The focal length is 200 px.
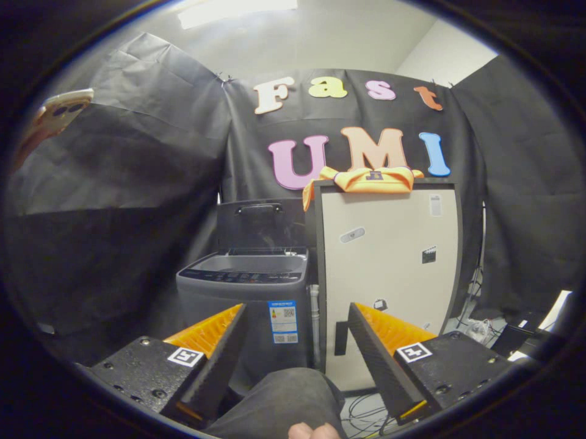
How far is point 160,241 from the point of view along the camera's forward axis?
0.582 meters

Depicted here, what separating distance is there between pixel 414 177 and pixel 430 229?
0.143 metres

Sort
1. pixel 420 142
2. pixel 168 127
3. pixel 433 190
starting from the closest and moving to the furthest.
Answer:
pixel 433 190, pixel 168 127, pixel 420 142

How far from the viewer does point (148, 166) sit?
48.8 centimetres

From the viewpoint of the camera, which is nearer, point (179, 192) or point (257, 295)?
point (257, 295)

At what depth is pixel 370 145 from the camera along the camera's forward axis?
2.812ft

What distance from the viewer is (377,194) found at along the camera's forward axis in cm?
38.2

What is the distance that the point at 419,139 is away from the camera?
0.811 metres

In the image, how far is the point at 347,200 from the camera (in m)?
0.395

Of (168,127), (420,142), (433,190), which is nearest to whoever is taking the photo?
(433,190)

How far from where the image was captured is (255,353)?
418 mm

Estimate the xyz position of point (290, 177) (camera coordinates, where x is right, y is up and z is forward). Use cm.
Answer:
(-1.2, 23.7, 95.4)

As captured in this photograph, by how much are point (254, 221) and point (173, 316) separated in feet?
1.766

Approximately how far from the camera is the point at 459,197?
36.0 cm

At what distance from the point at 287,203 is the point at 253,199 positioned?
1.060 ft

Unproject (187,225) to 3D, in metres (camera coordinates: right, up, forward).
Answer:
(-0.423, -0.023, 0.725)

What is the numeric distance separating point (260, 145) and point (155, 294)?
3.033 feet

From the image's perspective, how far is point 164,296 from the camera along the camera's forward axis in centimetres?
57.3

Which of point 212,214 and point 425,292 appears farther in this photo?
point 212,214

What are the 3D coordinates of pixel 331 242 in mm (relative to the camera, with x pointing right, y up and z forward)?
(79, -54, 408)

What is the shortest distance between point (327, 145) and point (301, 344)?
0.941m

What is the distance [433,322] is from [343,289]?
11.79 inches

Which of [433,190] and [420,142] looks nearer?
[433,190]
